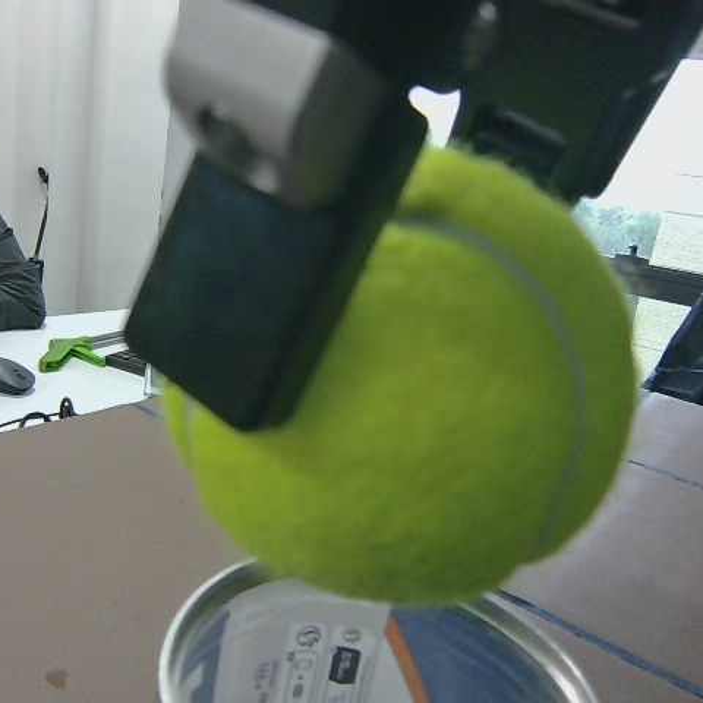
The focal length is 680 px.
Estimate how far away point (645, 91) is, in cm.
12.5
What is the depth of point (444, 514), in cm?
9.8
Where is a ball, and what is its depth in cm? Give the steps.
Pixel: (453, 440)
Edges: (262, 561), (597, 253)
Size in pixels = sqrt((597 - 262)^2 + (561 - 253)^2) = 455 px
Physical size ≈ 6.9 cm
Depth = focal length * physical size / size in pixels = 680 * 6.9 / 455 = 10.3 cm
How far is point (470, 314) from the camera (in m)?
0.094
